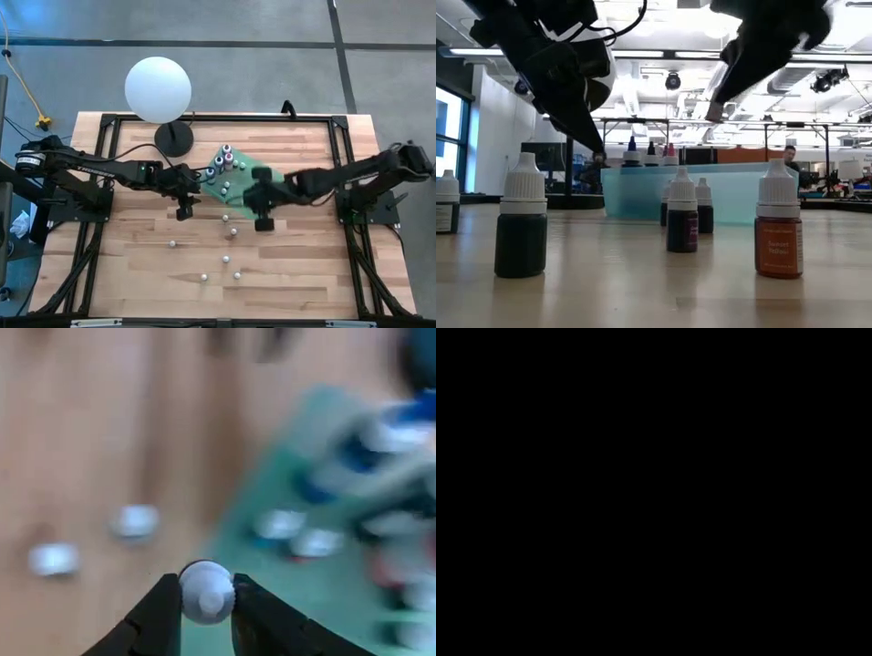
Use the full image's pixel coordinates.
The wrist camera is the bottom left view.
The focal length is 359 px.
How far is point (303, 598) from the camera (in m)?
0.263
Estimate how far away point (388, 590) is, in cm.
27.7
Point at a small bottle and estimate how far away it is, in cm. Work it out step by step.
Position in the image: (206, 592)
Edge pixels: (206, 560), (206, 624)
Span in pixels = 624 − 560 = 64 px
True span ≈ 1.7 cm
Depth = focal length × true span / span in pixels = 359 × 1.7 / 64 = 9.5 cm
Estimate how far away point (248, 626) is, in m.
0.081
